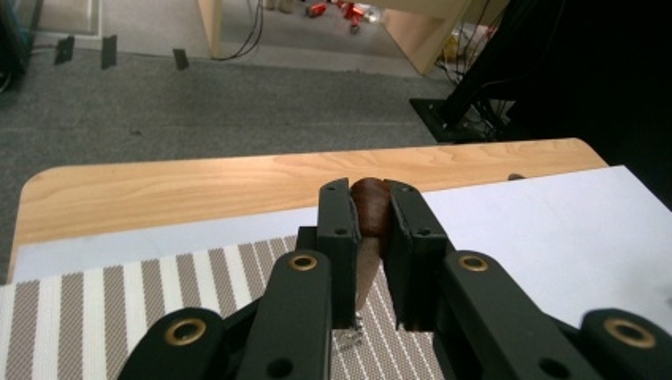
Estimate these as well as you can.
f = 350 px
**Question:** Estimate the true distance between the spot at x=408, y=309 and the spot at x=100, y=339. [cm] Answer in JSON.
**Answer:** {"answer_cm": 21.5}

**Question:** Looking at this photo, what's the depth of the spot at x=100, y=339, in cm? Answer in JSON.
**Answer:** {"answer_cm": 20.9}

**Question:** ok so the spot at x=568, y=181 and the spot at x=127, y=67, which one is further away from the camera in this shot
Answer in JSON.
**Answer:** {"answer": "spot at x=127, y=67"}

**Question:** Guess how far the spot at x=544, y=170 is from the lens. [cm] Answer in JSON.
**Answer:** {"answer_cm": 52.9}

